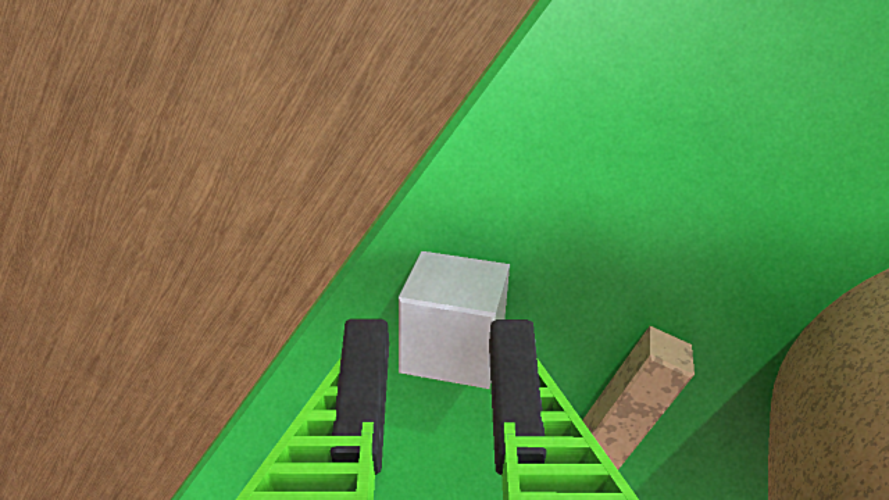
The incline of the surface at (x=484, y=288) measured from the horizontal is 90°.
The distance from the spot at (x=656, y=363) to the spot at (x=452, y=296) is 2 in.
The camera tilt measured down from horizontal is 57°.
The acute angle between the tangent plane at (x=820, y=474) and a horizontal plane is 85°.
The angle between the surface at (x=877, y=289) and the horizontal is 80°.
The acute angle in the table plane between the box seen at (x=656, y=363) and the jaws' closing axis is 70°.
